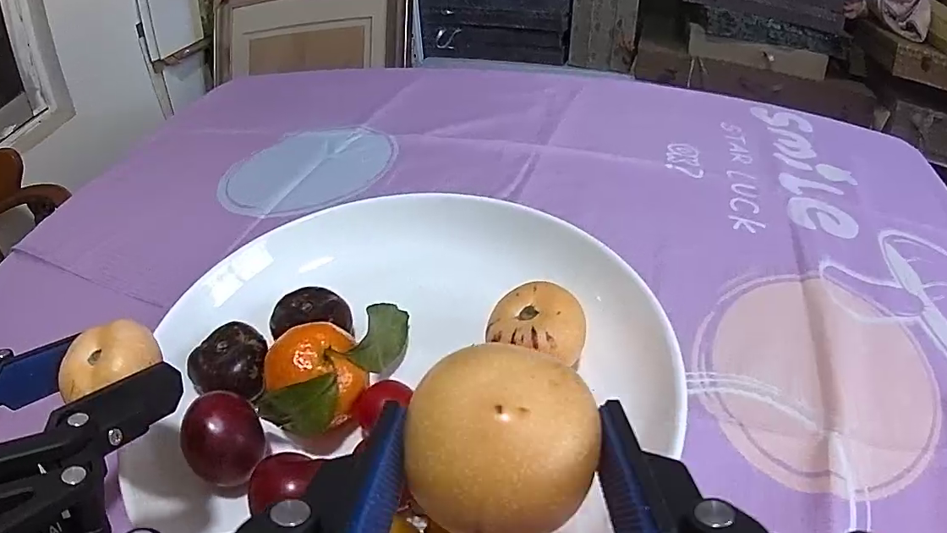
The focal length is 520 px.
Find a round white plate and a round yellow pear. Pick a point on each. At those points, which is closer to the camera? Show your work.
Round white plate: pixel (445, 258), depth ≈ 29.9 cm
Round yellow pear: pixel (500, 422), depth ≈ 9.9 cm
Compare the depths: 9.9 < 29.9
Closer to the camera: round yellow pear
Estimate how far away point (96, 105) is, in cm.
100.8
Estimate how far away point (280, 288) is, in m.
0.281
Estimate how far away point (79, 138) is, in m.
0.985
